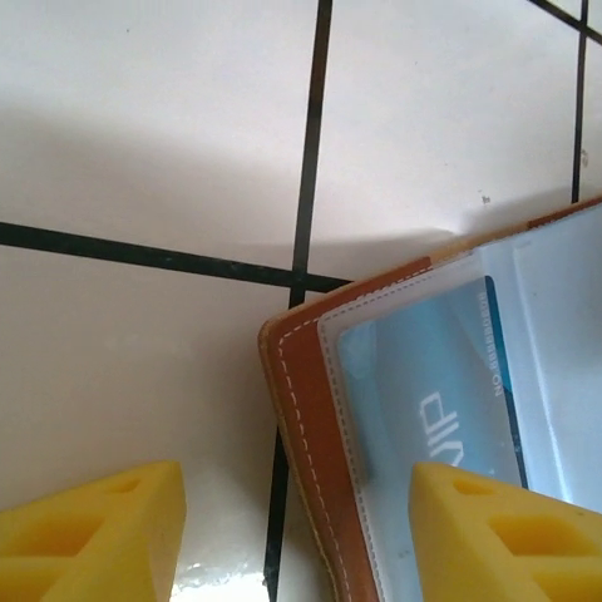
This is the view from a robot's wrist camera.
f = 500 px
How far must the end effector move forward until its tips are level with the open holder located at <311, 415> (m)?

0.008 m

Camera view: the blue card located at <430, 401> left or right of the gripper?

right

How much should the hand move up or down, in its own frame, to line up with the open holder located at <311, 415> (m)?

0.010 m up

Lateral shift needed to align the end effector with the open holder located at <311, 415> (m)?

0.003 m to the right

Camera-to-blue card located at <430, 401> range (m)?

0.112 m

